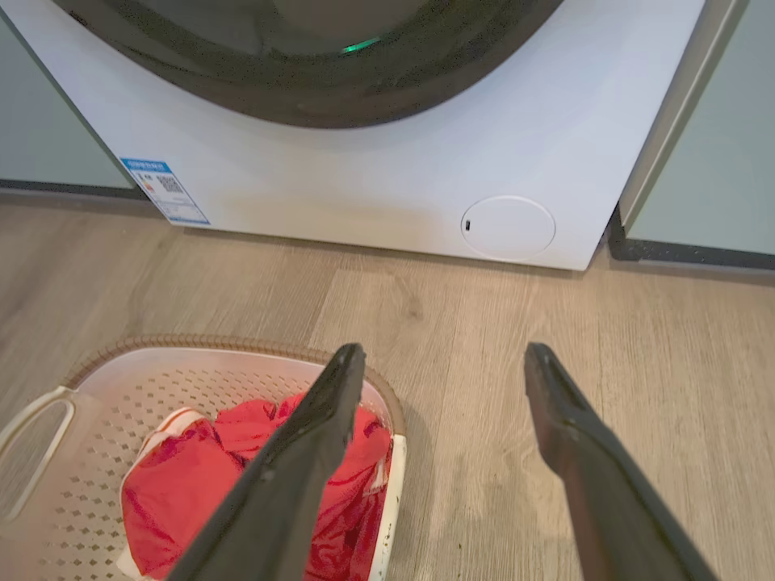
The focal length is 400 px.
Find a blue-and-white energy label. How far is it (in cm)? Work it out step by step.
Location: (165, 191)
Edges: (140, 159), (194, 226)
Span in pixels = sqrt((194 - 140)**2 + (226 - 159)**2) = 86 px
True span ~ 11.3 cm
Depth = focal length * true span / span in pixels = 400 * 11.3 / 86 = 52.6 cm
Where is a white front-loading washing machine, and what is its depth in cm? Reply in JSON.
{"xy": [376, 193], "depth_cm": 45.3}
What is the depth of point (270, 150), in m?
0.42
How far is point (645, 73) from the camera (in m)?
0.30
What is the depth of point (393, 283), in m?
0.55
